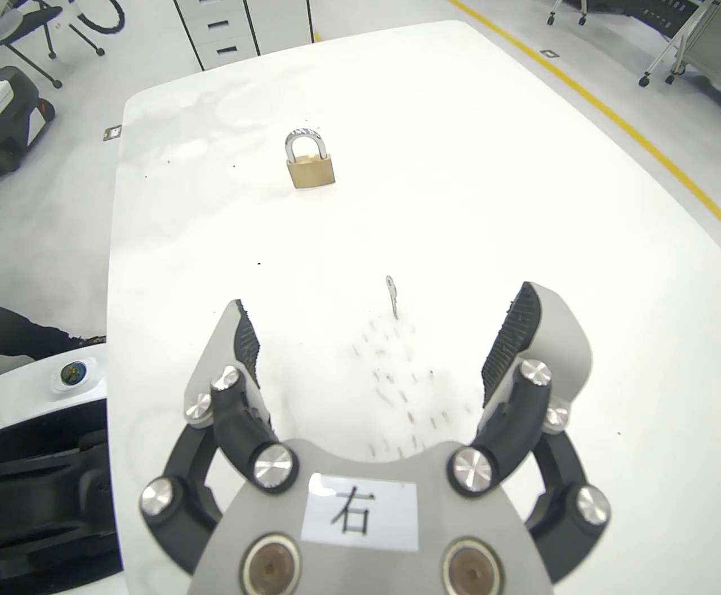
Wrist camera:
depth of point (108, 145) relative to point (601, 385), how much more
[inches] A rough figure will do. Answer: Around 59 in, I think.
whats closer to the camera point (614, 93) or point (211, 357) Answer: It's point (211, 357).
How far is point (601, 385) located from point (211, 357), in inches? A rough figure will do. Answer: Roughly 10 in.
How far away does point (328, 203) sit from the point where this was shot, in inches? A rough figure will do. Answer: Close to 11 in.
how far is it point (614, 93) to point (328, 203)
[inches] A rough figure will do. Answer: The distance is about 102 in.
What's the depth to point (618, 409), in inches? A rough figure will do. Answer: Estimated at 7 in.
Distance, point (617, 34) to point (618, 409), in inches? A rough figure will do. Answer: Close to 150 in.
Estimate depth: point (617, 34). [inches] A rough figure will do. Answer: The camera is 86 in from point (617, 34).
